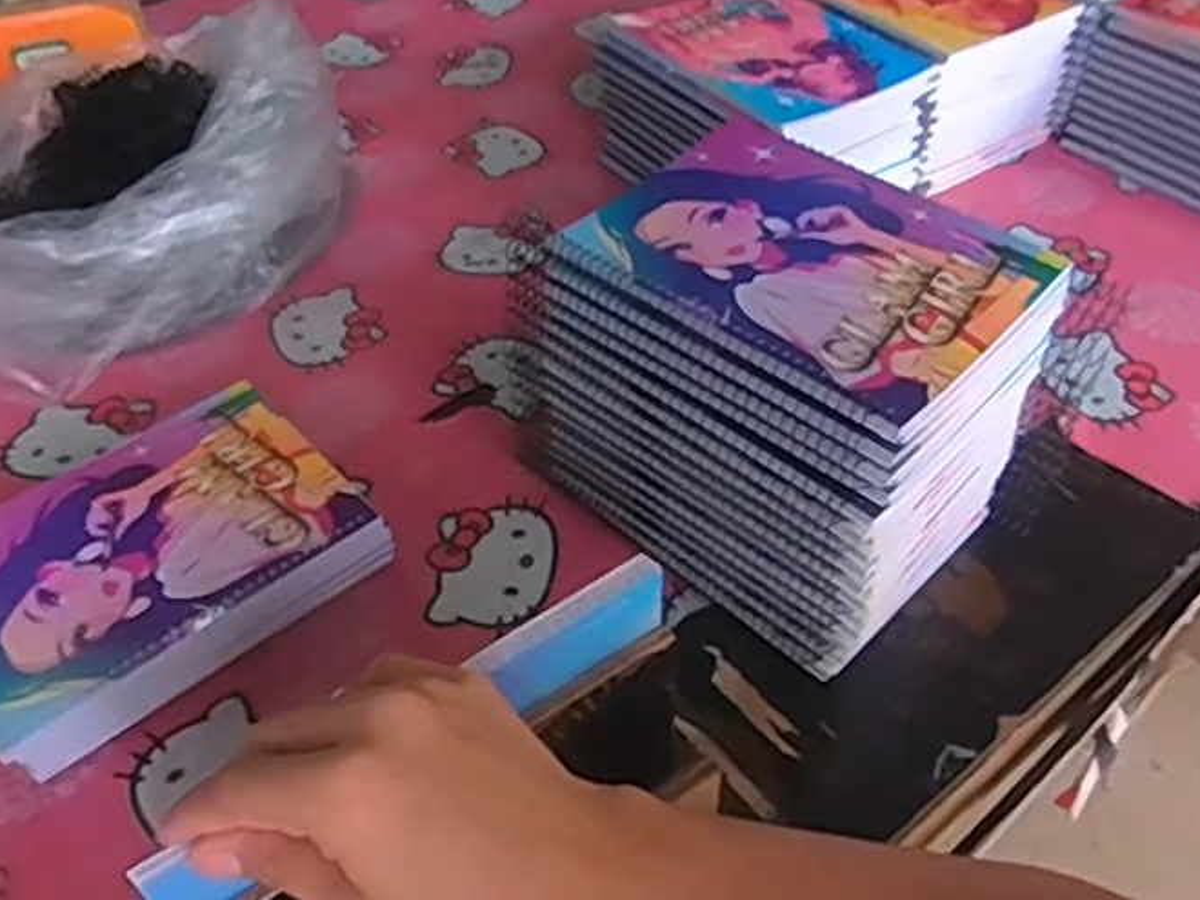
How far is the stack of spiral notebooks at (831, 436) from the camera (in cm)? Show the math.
Edges: (525, 290), (996, 493)
Physical span ≈ 26.6 cm
Apparent span = √((996 - 525)² + (493 - 290)²) = 513 px
Focal length ≈ 1070 px
Depth = focal length × physical span / apparent span = 1070 × 26.6 / 513 = 55.5 cm
